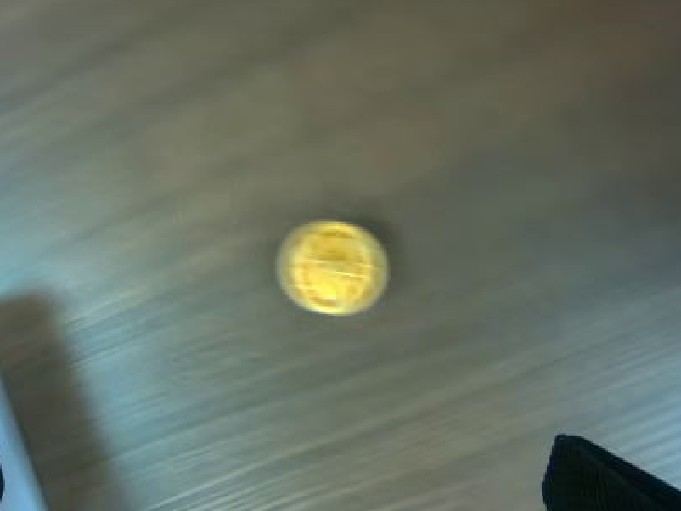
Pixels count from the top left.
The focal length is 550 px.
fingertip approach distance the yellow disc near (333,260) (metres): 0.202
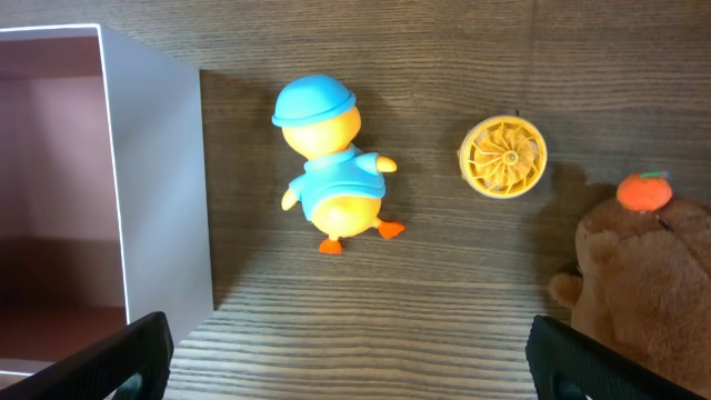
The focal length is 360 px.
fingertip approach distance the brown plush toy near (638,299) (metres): 0.075
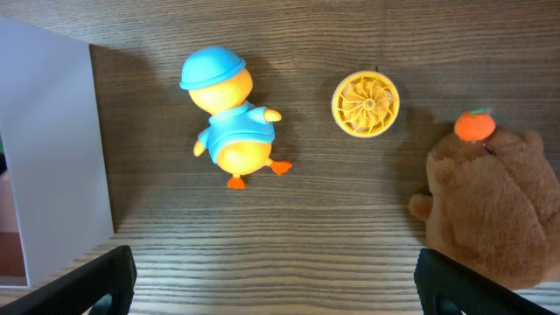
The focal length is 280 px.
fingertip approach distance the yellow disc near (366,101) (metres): 0.145
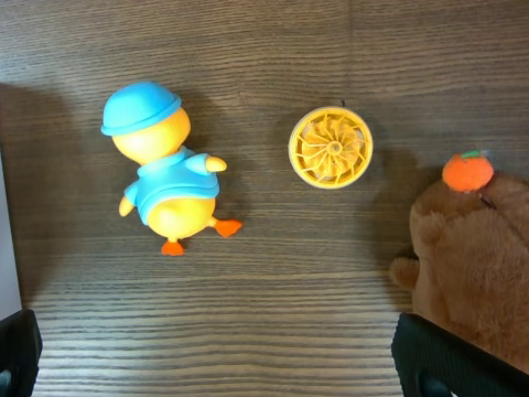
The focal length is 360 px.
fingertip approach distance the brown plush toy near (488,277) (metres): 0.073
